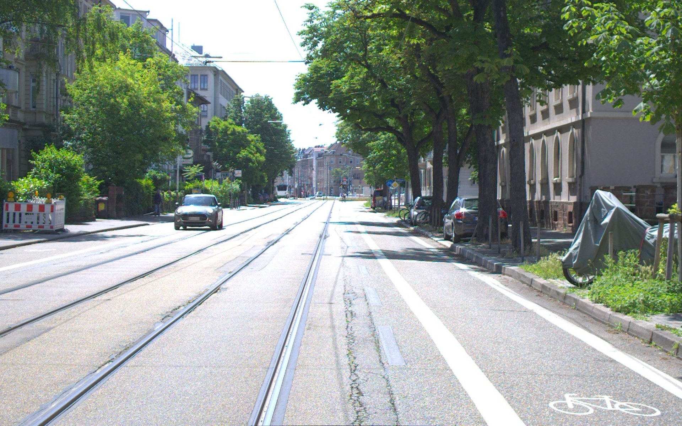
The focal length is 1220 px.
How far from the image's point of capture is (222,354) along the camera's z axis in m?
11.4

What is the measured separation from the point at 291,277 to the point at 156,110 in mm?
47188

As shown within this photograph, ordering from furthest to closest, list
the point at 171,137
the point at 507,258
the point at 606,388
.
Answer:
the point at 171,137 > the point at 507,258 > the point at 606,388

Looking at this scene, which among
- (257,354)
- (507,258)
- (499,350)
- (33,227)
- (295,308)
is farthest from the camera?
(33,227)

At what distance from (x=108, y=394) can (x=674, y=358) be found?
597cm

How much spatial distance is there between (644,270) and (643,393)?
7366 millimetres

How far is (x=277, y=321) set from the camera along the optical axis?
568 inches

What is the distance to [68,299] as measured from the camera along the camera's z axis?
17.2 meters

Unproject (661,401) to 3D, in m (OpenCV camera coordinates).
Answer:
(2.52, 1.49, 9.49)

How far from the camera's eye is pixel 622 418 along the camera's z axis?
28.3 feet

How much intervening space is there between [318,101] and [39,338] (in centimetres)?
5556

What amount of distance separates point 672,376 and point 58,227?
33.4 meters

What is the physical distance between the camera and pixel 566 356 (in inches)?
470

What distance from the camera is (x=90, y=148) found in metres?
65.5

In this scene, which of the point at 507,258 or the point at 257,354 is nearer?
the point at 257,354

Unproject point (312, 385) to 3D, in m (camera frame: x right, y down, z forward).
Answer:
(-0.21, 1.41, 9.76)

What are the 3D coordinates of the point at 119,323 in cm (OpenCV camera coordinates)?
(-255, 132, 1414)

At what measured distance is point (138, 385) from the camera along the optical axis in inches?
374

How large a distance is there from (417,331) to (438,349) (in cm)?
151

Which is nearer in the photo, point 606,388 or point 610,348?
point 606,388

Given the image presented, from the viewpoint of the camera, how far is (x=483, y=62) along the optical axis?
33077 millimetres

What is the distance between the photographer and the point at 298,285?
65.6ft
